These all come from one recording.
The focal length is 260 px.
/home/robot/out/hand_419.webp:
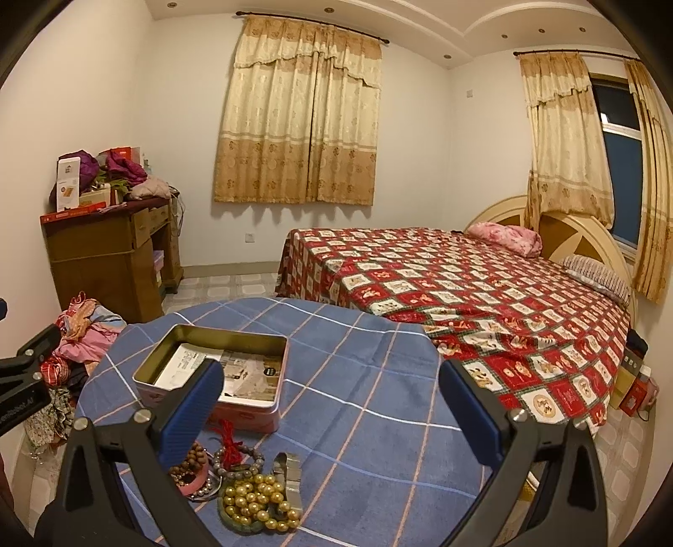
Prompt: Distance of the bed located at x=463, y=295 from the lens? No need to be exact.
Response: 693 mm from the camera.

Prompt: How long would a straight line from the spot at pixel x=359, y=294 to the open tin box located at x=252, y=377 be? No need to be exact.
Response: Looks like 420 mm.

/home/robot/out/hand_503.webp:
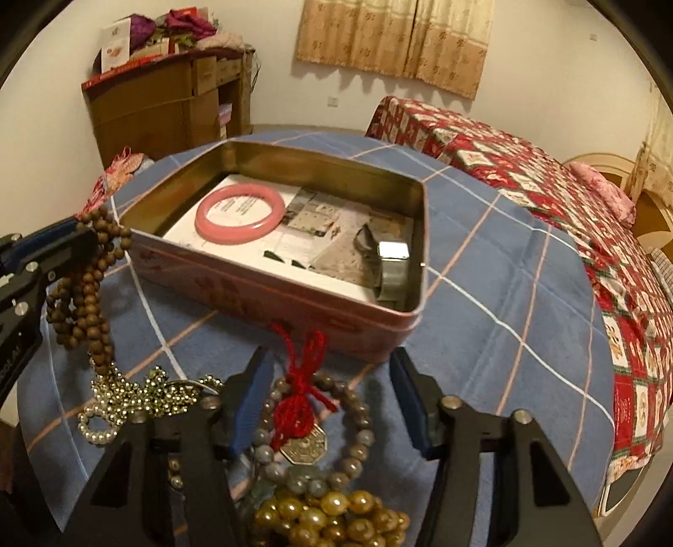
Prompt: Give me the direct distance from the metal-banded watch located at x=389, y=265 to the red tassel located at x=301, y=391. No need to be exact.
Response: ~89 mm

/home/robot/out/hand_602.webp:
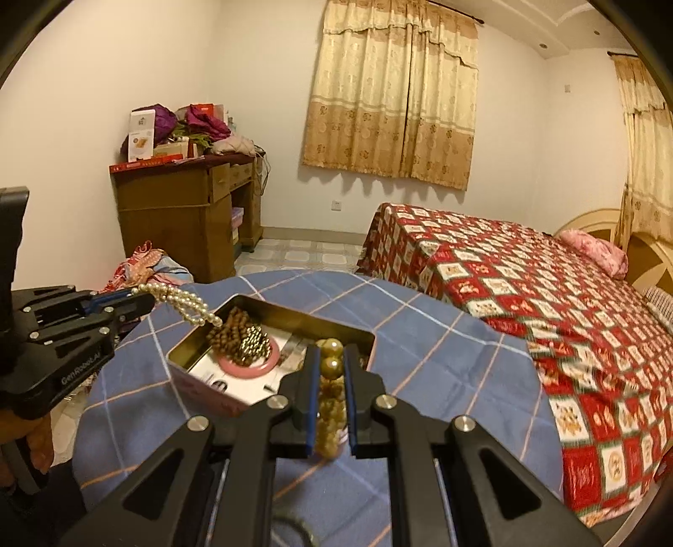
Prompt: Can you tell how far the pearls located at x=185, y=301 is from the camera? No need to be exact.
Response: Estimated at 184 mm.

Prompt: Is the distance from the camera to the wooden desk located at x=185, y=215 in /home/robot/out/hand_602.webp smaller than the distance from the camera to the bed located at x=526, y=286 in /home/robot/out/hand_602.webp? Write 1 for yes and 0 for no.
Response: 0

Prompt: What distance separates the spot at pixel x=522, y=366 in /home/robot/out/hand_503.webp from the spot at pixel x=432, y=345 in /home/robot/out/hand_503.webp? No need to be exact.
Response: Close to 80 mm.

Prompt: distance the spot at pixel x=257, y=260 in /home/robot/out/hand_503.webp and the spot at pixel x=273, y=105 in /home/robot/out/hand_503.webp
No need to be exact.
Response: About 2142 mm, straight-line.

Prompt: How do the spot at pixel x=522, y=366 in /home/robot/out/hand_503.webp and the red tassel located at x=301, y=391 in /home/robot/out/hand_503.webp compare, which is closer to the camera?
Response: That's the red tassel located at x=301, y=391 in /home/robot/out/hand_503.webp.

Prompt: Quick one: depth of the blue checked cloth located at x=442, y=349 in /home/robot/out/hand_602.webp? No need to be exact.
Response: About 340 mm from the camera.

